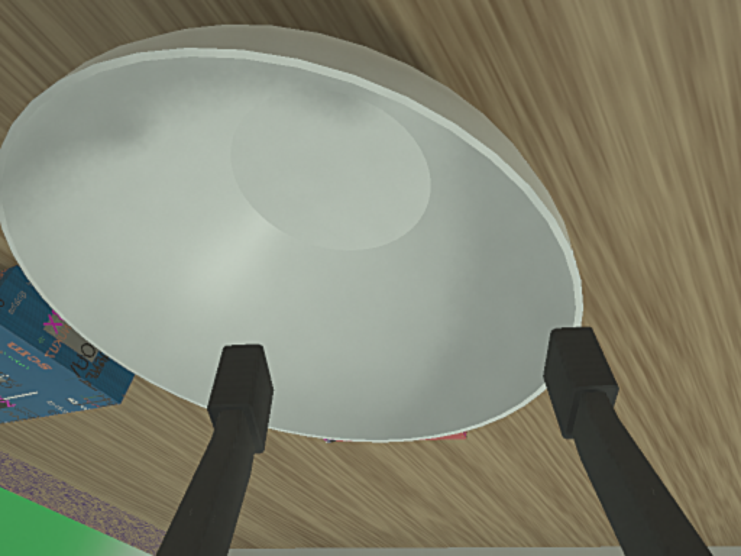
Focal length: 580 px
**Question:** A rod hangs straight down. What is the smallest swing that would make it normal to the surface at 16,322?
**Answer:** 90°

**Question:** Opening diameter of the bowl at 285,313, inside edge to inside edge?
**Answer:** 21.9 cm

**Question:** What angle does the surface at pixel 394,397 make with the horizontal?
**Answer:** 69°

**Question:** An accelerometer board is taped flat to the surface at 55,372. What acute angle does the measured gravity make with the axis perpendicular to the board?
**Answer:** 1°

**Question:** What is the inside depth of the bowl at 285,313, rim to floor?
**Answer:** 8.2 cm

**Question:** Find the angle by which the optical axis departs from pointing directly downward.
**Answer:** 51°

